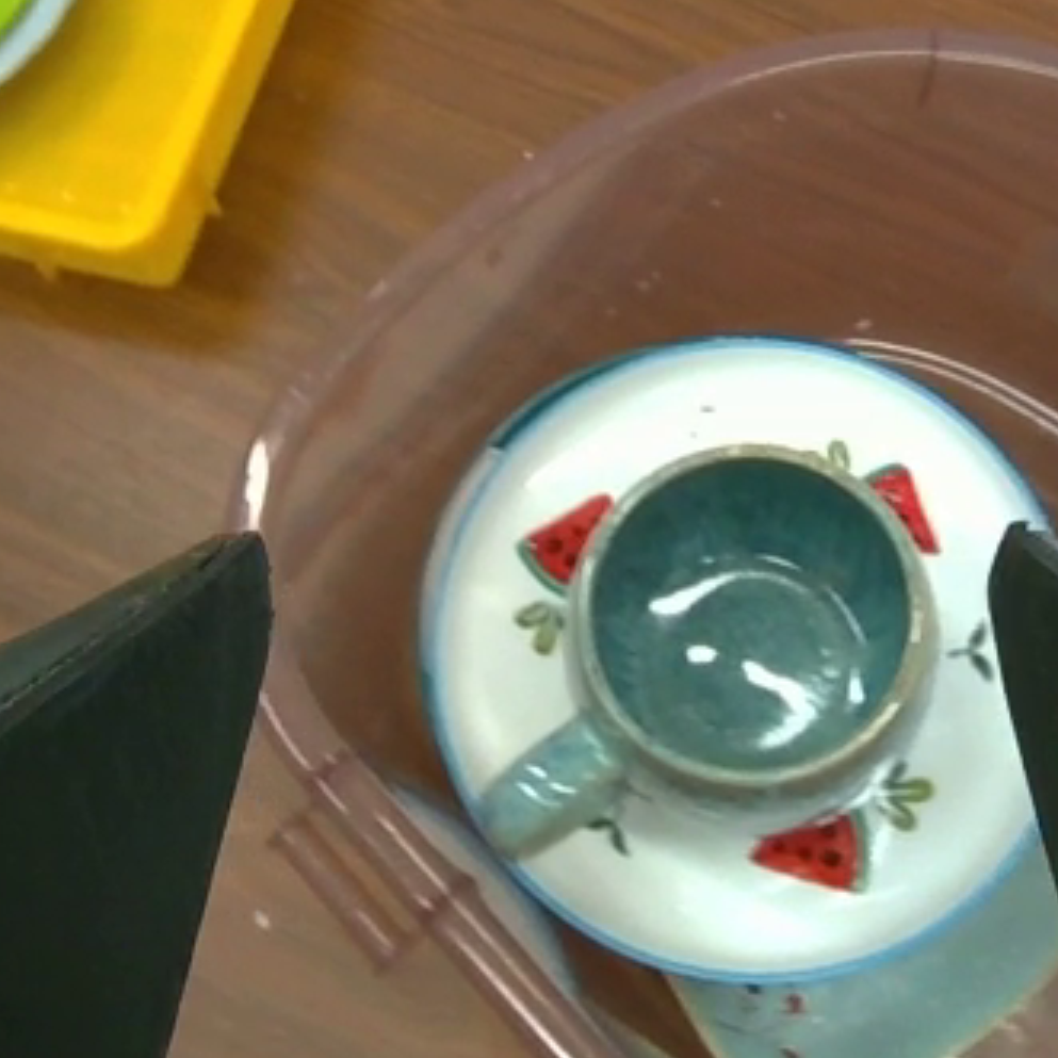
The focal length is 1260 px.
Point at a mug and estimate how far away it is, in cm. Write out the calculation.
Position in the image: (752, 628)
Opposite edges: (566, 617), (896, 753)
Span in pixels = √((896 - 566)² + (753 - 617)²) = 357 px
Real span ≈ 9.2 cm
Distance from the camera = focal length · real span / span in pixels = 1260 · 9.2 / 357 = 32.5 cm
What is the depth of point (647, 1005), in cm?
43.2
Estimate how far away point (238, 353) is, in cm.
52.7
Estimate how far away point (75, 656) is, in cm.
10.1
